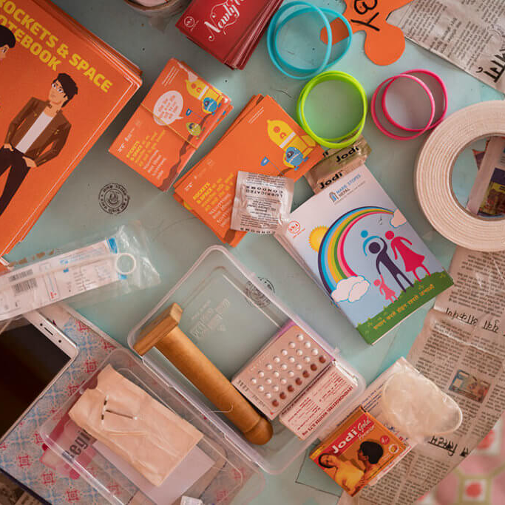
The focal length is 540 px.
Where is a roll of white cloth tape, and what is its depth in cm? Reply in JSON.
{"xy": [484, 128], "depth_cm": 49.5}
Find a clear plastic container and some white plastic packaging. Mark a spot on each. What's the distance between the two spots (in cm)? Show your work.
Clear plastic container: at (232, 344), depth ≈ 56.1 cm
White plastic packaging: at (37, 285), depth ≈ 52.6 cm
Offset across the image ≈ 20.1 cm
Depth offset = 56.1 - 52.6 = 3.5 cm
Straight-line distance = √(offset across the image² + depth offset²) = √(20.1² + 3.5²) = 20.4 cm
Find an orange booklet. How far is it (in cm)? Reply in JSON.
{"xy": [246, 154], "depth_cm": 52.7}
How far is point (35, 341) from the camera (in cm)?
54.3
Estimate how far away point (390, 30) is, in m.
0.52
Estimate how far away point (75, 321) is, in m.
0.56
